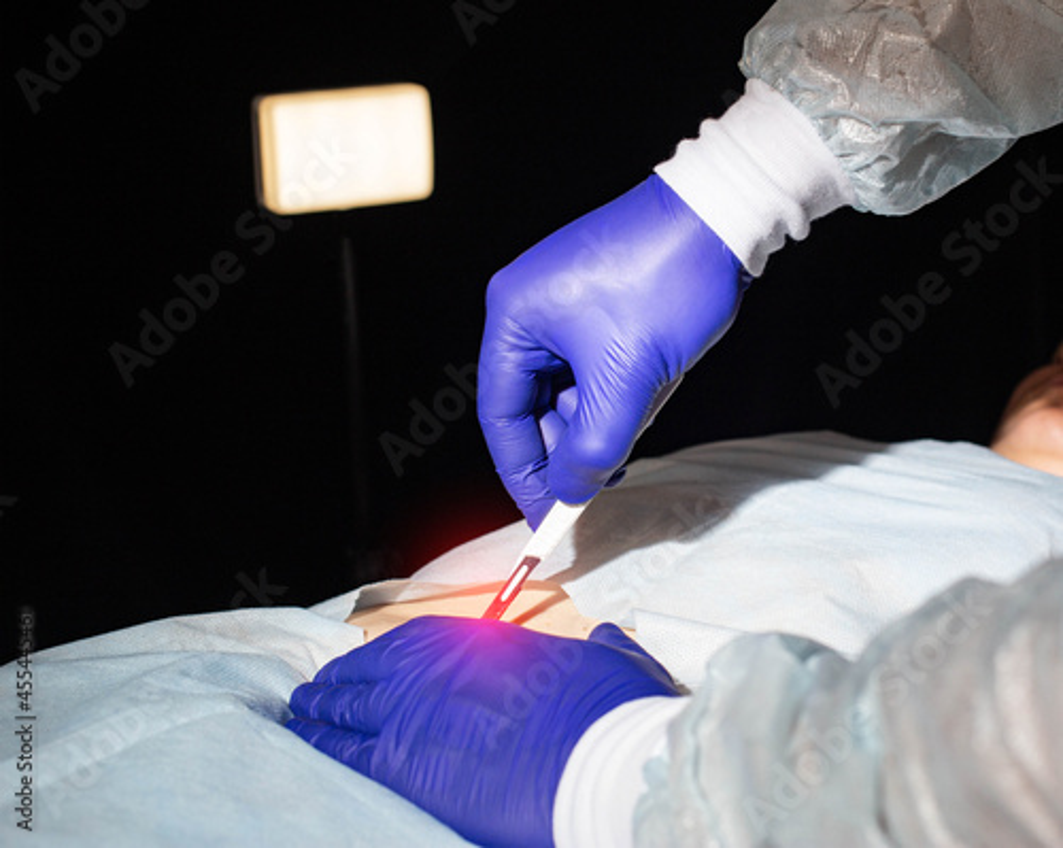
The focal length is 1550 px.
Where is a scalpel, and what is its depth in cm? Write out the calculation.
Pixel: (536, 553)
Edges: (487, 617), (572, 504)
Size in pixels = sqrt((572 - 487)^2 + (617 - 504)^2) = 141 px
Real size ≈ 5.8 cm
Distance from the camera = focal length * real size / size in pixels = 1550 * 5.8 / 141 = 63.8 cm
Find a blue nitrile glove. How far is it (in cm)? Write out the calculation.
Pixel: (598, 341)
Edges: (509, 489), (683, 205)
Size in pixels = sqrt((683 - 509)^2 + (489 - 205)^2) = 333 px
Real size ≈ 13.6 cm
Distance from the camera = focal length * real size / size in pixels = 1550 * 13.6 / 333 = 63.3 cm
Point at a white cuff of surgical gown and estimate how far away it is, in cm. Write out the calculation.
Pixel: (757, 175)
Edges: (662, 162), (853, 198)
Size in pixels = sqrt((853 - 662)^2 + (198 - 162)^2) = 194 px
Real size ≈ 7.9 cm
Distance from the camera = focal length * real size / size in pixels = 1550 * 7.9 / 194 = 63.1 cm
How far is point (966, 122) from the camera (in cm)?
62.4
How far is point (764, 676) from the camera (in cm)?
43.9
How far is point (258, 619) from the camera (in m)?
0.653
